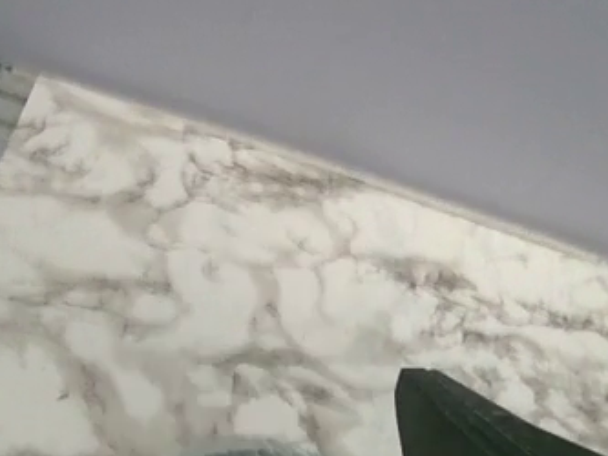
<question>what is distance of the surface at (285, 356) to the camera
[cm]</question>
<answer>About 57.5 cm.</answer>
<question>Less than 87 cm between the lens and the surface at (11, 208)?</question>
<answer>Yep.</answer>
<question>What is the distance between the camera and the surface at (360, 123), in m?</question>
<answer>0.652 m or so.</answer>
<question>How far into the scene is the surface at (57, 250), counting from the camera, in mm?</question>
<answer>Around 552 mm.</answer>
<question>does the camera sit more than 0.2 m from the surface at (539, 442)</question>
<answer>Nope.</answer>
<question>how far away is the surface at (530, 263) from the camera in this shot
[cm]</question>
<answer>Around 71.5 cm.</answer>
